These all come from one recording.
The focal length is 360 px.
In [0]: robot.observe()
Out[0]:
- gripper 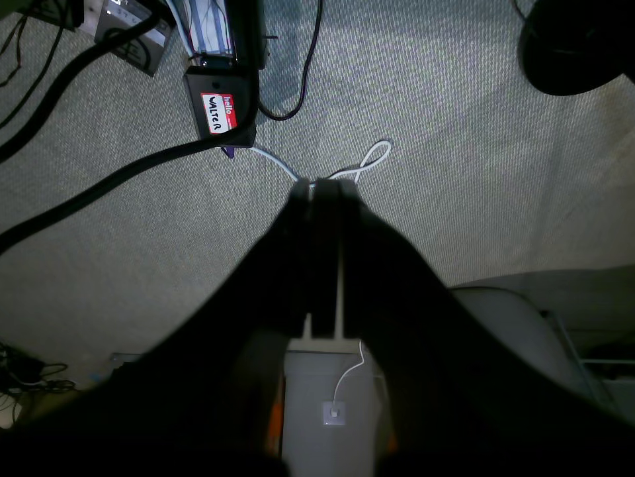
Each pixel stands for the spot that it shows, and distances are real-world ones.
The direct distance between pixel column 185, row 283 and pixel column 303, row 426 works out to 22.1 inches.
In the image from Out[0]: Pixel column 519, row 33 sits 18.5 inches from the camera.
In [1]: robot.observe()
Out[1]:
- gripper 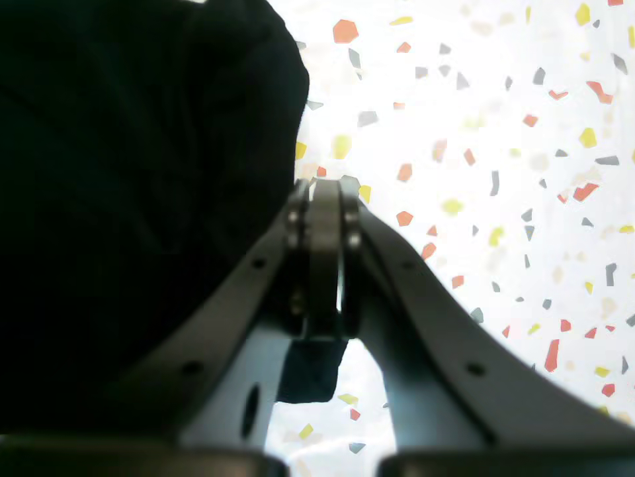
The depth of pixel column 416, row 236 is 8.0 inches.
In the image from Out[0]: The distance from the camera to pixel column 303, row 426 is 42.3 inches.
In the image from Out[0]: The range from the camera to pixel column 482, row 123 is 22.3 inches.
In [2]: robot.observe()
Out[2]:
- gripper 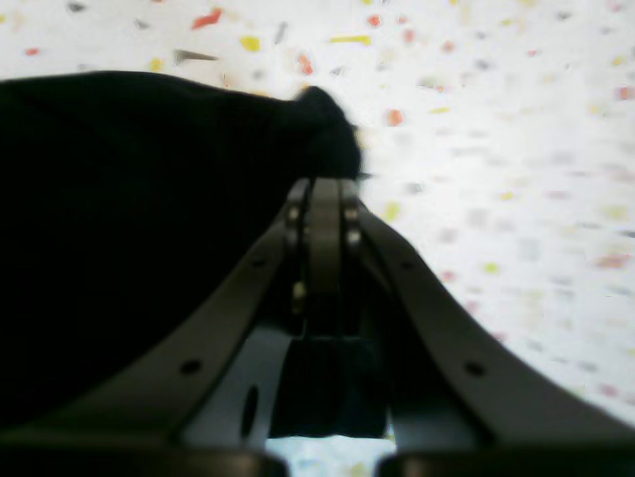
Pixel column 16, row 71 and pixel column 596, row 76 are 14.2 inches apart.
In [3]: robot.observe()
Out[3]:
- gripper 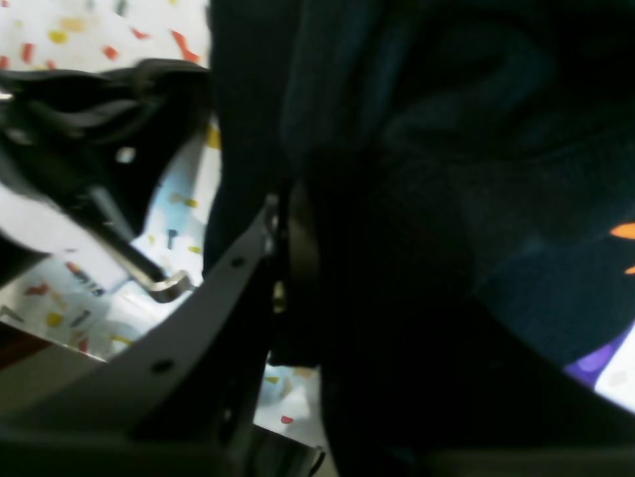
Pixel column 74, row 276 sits 10.4 inches from the camera.
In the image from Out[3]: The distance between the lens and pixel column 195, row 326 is 2.7 inches.
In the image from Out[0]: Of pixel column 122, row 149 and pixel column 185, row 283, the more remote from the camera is pixel column 185, row 283.
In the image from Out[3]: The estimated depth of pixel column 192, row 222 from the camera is 9.1 inches.
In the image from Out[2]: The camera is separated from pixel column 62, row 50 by 8.2 inches.
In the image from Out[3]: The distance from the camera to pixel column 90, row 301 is 10.5 inches.
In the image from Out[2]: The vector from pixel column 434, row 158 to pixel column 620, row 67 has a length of 6.0 inches.
